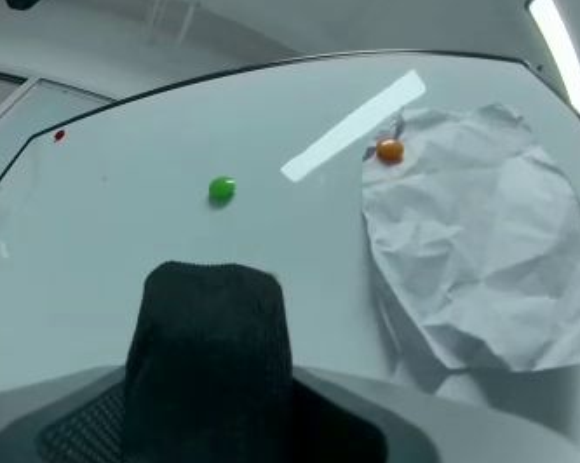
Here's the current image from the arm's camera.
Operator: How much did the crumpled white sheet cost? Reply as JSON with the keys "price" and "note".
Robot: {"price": null, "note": "The price can't be told from the photo."}
Operator: For the point located at (x=222, y=194) and the point at (x=220, y=338), whose distance to the camera is larger?
Robot: It's the point located at (x=222, y=194).
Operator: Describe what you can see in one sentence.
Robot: A dark gripper reaches over a pale, glossy surface with a small green oval object, a tiny red one, and a crumpled white sheet with a small orange oval object on it.
Operator: Determine whether the point at (x=373, y=67) is located at a distance greater than 24 centimeters from the camera.
Robot: yes
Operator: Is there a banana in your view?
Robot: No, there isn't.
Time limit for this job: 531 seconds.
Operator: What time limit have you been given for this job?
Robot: 531 seconds
